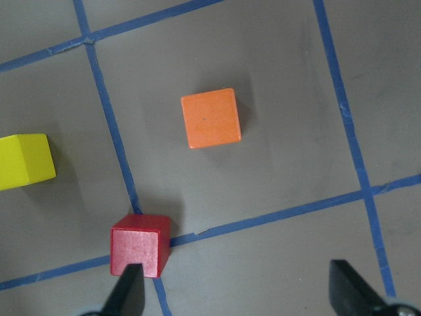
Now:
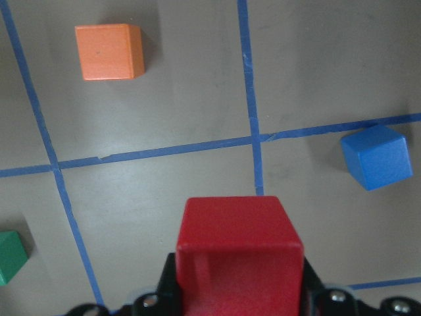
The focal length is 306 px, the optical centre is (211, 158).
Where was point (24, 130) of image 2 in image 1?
[118, 213]
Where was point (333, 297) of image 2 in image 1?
on the gripper
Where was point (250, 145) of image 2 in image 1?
[362, 201]
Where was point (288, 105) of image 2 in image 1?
[397, 150]
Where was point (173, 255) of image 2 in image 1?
on the gripper
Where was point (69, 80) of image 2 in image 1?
[164, 155]
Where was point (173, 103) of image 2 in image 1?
[272, 164]
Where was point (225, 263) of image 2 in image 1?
out of view
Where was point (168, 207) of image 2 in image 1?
[275, 284]
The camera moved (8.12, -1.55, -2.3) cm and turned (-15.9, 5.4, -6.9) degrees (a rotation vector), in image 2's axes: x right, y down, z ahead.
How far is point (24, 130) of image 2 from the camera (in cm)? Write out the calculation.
In image 1: (118, 213)
Lens distortion: small
Without the rotation = (118, 213) rotated by (15.9, -5.4, 6.9) degrees = (85, 114)
Shift in x = 85 - 24 = 61 px
Pixels from centre = 85 - 211 = -126 px
Depth = (focal length * move right - pixels from centre * move ahead) / shift = (306 * 8.12 - (-126) * (-2.3)) / 61 = (2484.72 - 289.8) / 61 = 2194.92 / 61 = 36.0 cm
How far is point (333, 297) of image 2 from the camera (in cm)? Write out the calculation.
In image 1: it moves with the camera, so can't triangulate
Estimated depth ≈ 10.8 cm
